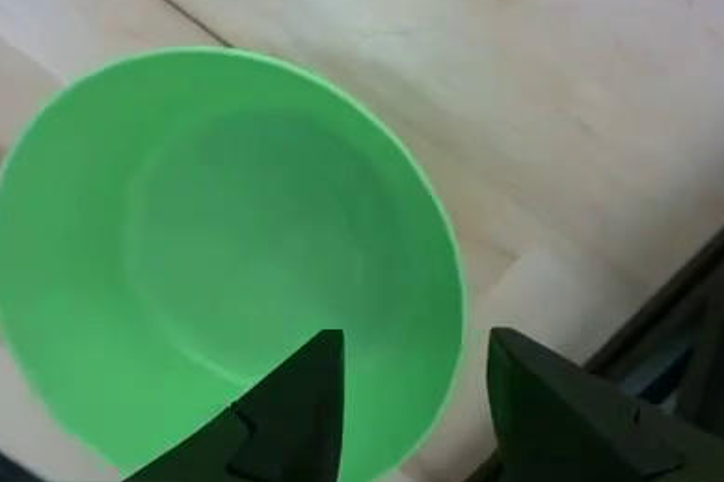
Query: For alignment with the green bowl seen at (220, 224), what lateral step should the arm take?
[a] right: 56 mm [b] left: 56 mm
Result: [b] left: 56 mm
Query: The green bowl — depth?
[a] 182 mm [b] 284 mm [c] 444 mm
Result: [a] 182 mm
